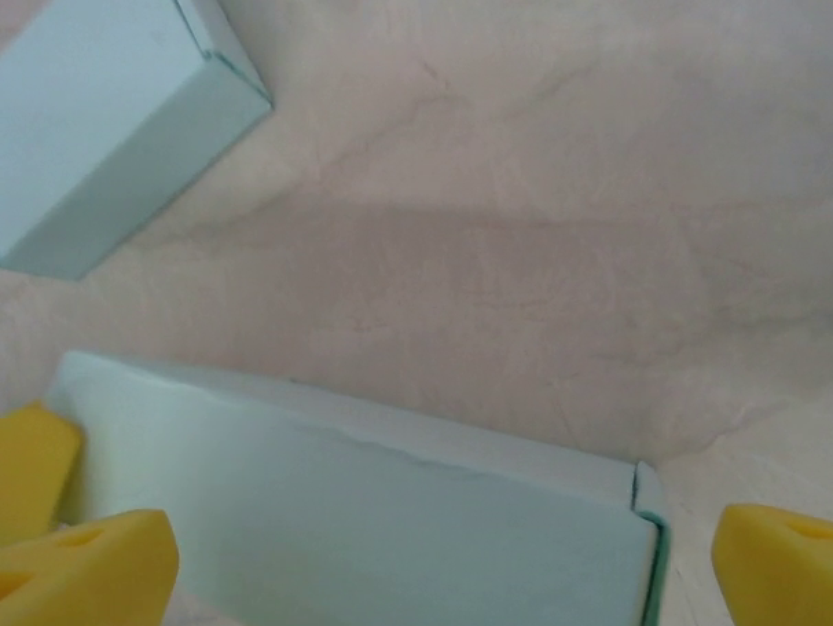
Q: The small teal box near 127,95: still ahead of the fingertips after they advance 10 centimetres in the direction they face? Return a boolean.
A: true
Q: The paper box near 362,530: still ahead of the fingertips after they advance 2 centimetres in the direction they face? Return a boolean.
A: false
Q: Need to know: does aligning with the small teal box near 127,95 require a leftward move of the jaws? Return a boolean.
A: true
Q: How far to the side of the end effector does the paper box near 362,530 lie, in cm?
A: 1.5 centimetres left, approximately.
Q: Robot, how far up or down in your own frame do you need to shift to line up with the small teal box near 127,95, in cm?
A: Approximately 6.2 centimetres up.
